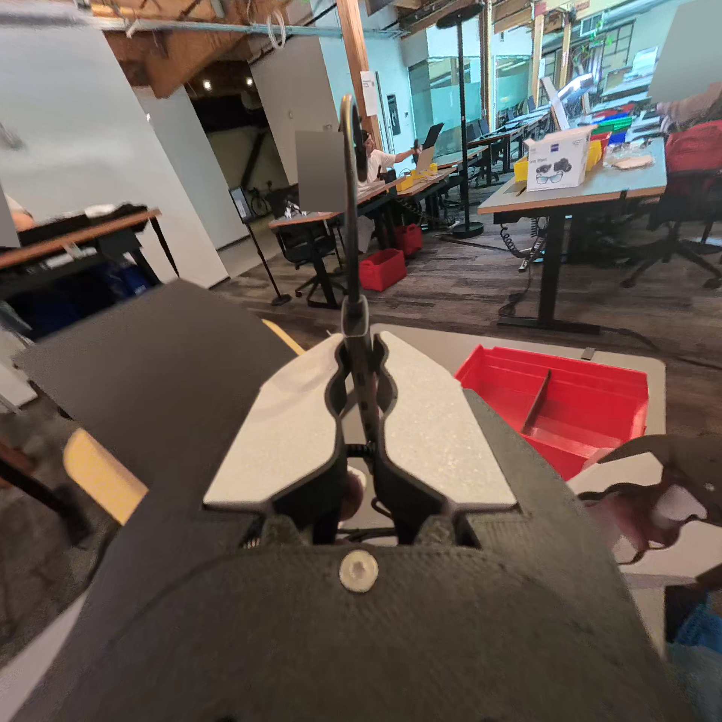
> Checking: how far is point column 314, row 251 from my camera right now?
In camera coordinates, point column 314, row 251 has a depth of 2.640 m.
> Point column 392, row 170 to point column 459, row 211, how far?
The segment joining point column 392, row 170 and point column 459, row 211 has a length of 2.050 m.
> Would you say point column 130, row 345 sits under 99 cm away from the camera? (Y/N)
Y
